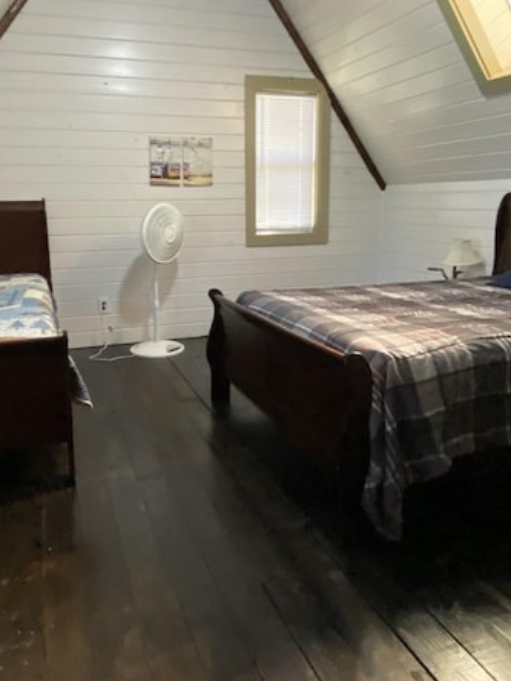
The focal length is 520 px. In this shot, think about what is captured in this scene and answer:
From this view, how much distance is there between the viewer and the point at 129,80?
373 centimetres

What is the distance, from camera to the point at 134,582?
5.61ft

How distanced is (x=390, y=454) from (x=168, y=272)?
2.84 meters

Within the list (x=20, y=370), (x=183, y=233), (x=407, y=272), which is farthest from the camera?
(x=407, y=272)

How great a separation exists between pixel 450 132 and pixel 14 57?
3.13 meters

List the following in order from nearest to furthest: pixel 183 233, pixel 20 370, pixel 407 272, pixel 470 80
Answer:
pixel 20 370, pixel 470 80, pixel 183 233, pixel 407 272

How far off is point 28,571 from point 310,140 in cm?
389

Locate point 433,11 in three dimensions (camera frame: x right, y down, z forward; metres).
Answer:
(1.01, -1.92, 3.00)

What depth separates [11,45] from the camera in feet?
11.1

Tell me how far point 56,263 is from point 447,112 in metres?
3.00

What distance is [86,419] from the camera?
282 centimetres

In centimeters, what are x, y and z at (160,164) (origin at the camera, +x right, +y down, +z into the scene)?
(-77, -140, 397)

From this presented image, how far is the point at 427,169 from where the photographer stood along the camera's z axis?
4243mm

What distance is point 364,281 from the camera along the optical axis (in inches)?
195

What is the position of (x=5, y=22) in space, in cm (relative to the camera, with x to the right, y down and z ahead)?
(-175, -223, 330)

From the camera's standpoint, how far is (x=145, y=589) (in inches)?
66.2

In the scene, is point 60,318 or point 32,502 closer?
point 32,502

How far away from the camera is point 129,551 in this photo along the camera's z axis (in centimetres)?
185

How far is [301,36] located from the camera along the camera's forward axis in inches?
161

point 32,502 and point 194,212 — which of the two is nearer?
point 32,502

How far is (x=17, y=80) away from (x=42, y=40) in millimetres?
338

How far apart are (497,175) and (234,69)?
2.12 meters

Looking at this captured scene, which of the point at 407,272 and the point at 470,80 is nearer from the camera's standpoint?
the point at 470,80
